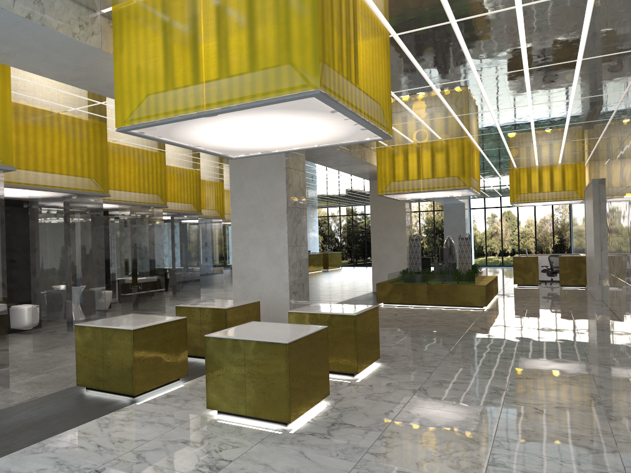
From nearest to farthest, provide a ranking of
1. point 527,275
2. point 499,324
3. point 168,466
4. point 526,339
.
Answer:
point 168,466, point 526,339, point 499,324, point 527,275

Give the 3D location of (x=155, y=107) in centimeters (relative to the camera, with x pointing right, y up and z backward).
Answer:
(-215, 178, -703)

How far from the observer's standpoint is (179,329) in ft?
29.9

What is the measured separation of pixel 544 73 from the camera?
12826mm

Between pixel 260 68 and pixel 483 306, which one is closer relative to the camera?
pixel 260 68

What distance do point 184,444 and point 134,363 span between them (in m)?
2.10

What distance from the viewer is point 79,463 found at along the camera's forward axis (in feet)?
18.1

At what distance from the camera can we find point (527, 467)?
20.7 ft

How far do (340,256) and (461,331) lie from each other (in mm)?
36525

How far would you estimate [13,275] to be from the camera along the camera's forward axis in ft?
46.0

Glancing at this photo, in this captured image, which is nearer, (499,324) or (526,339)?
(526,339)

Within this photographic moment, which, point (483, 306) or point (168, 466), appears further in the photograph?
point (483, 306)

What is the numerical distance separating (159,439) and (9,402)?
3.05m

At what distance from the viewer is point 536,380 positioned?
400 inches

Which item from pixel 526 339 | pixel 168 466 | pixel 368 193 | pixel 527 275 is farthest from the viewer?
pixel 368 193

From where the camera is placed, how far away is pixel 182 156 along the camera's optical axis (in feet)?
65.2

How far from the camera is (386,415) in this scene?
308 inches

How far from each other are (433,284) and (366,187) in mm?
16016

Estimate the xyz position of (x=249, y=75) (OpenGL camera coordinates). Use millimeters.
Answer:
(-790, 1972, -6526)

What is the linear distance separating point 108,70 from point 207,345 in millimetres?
4728

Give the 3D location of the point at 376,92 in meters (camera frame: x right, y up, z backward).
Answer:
(0.88, 2.18, -8.54)

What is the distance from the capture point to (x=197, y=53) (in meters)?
6.78

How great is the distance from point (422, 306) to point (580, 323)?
5.24 meters
